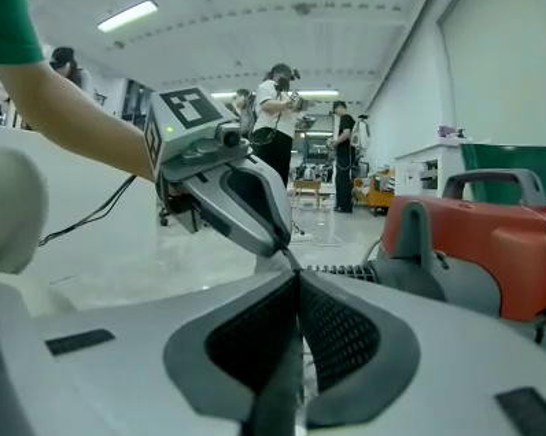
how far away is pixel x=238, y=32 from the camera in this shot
255 cm
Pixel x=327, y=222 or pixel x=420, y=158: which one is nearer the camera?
pixel x=420, y=158
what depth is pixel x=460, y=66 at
127 cm
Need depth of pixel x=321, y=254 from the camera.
127 cm
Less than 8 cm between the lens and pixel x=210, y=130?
nope
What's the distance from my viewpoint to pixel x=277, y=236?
18 cm
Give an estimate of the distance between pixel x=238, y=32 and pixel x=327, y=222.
331 cm
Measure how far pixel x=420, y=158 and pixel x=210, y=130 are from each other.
185 cm
